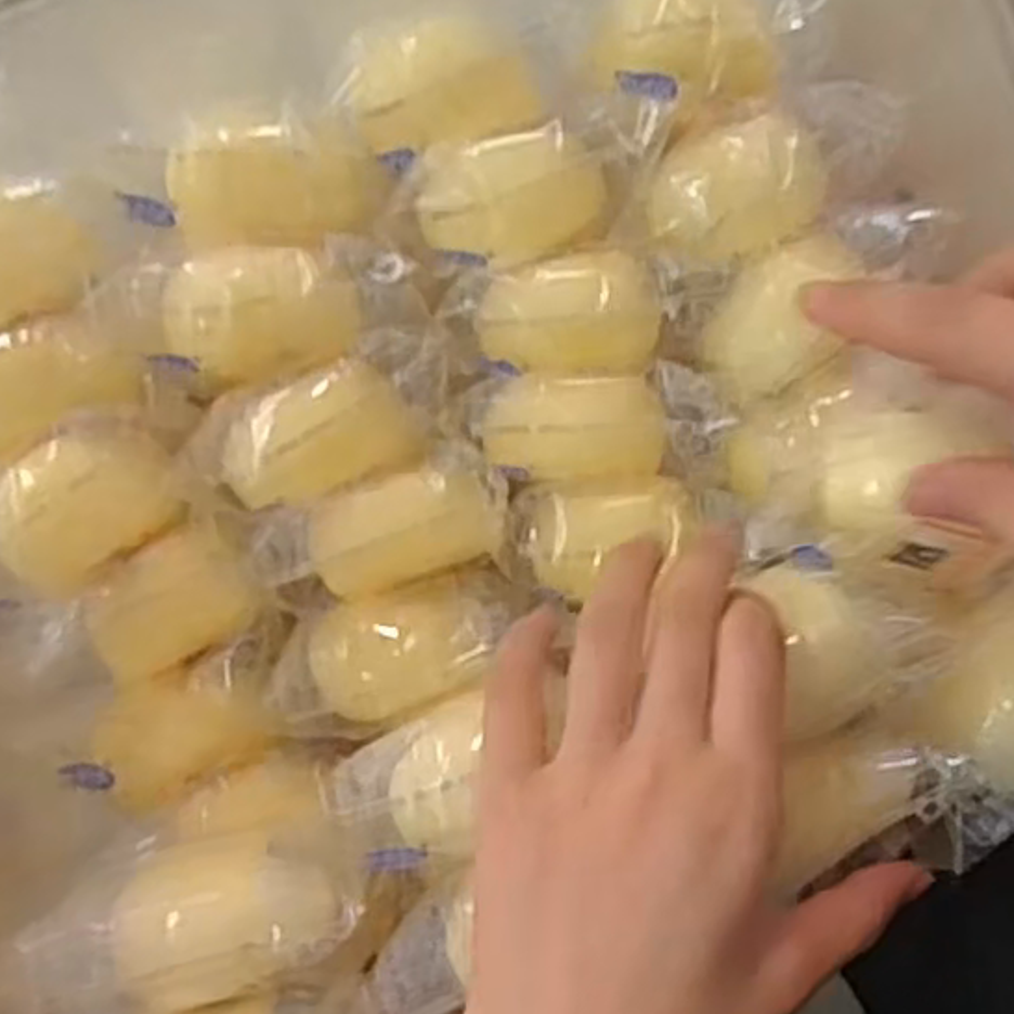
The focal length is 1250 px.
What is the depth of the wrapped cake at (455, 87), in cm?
36.9
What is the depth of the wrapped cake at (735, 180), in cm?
37.6
